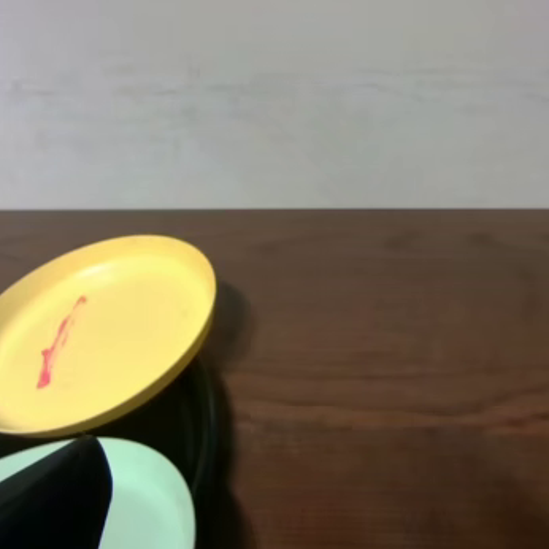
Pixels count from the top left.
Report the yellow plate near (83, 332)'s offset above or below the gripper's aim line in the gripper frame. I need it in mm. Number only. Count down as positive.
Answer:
117
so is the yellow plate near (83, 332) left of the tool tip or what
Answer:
Yes
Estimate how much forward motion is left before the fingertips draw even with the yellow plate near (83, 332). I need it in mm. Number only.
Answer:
253
